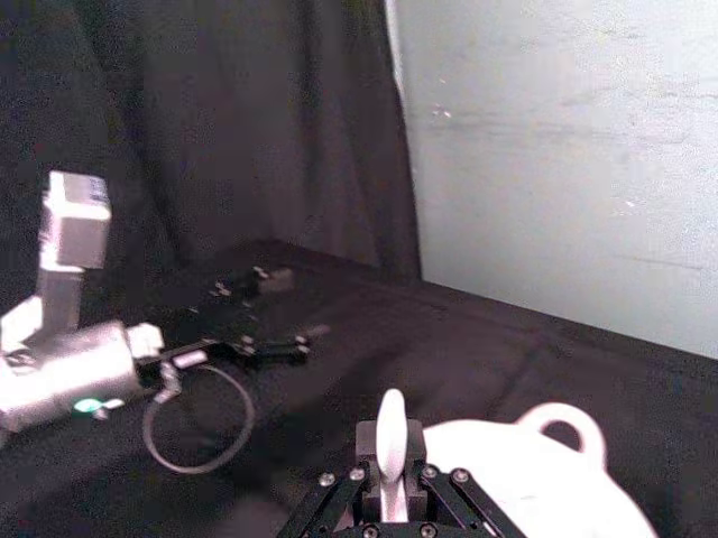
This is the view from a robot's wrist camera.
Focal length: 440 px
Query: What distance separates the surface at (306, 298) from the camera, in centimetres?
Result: About 63.5 cm
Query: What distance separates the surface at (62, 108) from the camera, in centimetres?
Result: About 62.4 cm
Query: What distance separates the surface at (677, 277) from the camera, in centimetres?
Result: About 68.7 cm
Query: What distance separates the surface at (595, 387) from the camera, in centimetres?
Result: About 40.4 cm
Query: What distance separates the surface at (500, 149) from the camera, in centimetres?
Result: About 79.4 cm
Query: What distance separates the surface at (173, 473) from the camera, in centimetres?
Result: About 38.0 cm
